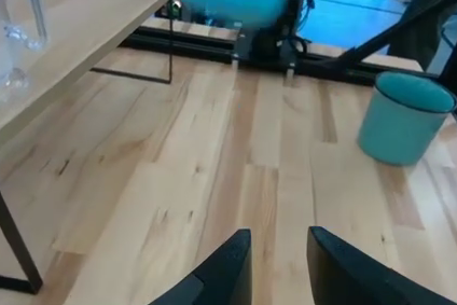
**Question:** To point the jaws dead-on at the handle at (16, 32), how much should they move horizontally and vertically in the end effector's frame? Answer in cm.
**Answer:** It's 16.1 centimetres left and 7.0 centimetres up in the gripper's frame.

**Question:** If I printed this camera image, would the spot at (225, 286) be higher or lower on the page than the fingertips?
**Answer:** In the camera image, the spot at (225, 286) appears lower than the fingertips.

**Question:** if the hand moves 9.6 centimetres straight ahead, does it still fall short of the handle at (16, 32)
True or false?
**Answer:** True

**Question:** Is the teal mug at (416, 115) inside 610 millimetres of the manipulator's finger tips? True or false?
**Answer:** True

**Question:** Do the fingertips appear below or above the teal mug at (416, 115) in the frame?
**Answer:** In the frame, the fingertips are below the teal mug at (416, 115).

